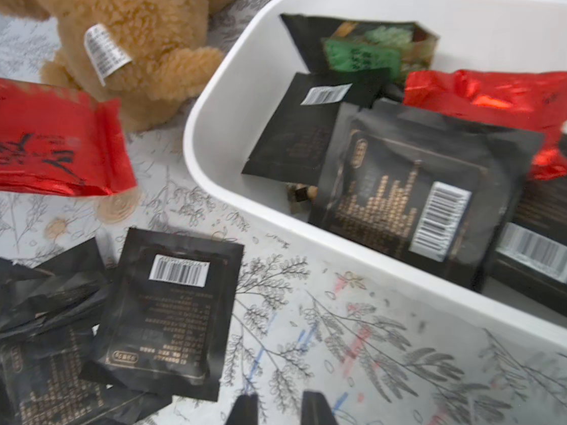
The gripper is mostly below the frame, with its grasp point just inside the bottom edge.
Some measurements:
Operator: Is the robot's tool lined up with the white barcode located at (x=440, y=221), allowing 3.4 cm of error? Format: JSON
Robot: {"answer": false}
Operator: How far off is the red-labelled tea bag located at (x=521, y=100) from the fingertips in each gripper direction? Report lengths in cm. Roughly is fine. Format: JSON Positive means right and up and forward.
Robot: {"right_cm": 12, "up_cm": 6, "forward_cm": 12}
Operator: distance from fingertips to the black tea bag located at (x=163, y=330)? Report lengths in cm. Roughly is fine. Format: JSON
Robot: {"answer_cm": 13}
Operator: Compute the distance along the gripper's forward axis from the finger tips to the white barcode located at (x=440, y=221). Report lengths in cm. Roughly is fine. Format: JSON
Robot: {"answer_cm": 9}
